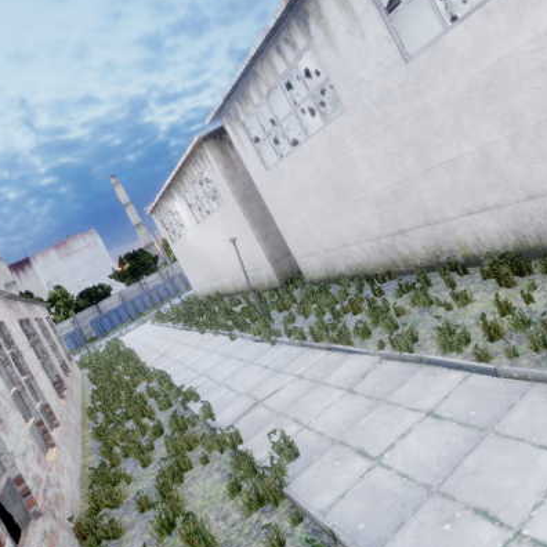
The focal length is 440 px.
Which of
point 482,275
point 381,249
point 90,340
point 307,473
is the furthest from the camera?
point 90,340

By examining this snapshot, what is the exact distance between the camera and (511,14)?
23.3ft

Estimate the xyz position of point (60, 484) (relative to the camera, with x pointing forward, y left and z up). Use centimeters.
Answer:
(878, 403, -390)

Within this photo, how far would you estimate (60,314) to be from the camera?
60514 mm

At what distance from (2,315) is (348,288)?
10.2 meters

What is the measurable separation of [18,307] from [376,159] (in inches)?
530

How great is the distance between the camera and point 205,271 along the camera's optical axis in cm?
3031

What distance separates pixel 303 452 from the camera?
7.09 meters

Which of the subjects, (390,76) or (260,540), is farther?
(390,76)

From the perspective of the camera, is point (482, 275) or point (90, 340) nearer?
point (482, 275)

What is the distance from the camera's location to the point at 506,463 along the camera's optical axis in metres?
4.89

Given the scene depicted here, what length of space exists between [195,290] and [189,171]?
545 inches

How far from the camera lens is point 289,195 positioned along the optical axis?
1606 centimetres

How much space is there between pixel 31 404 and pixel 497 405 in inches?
368

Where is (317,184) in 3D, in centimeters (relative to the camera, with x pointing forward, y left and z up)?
(1427, -142, 298)

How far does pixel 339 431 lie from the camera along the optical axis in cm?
711

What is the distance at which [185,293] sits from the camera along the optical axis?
50053 millimetres

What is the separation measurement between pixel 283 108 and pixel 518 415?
15.9 m

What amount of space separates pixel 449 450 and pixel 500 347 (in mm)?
2235

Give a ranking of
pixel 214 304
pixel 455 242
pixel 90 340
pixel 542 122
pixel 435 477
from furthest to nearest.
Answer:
pixel 90 340 > pixel 214 304 > pixel 455 242 > pixel 542 122 > pixel 435 477

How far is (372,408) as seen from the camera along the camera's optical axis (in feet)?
23.8

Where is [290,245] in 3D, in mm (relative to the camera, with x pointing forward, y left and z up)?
(17963, -694, 1244)

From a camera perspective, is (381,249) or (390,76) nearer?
(390,76)
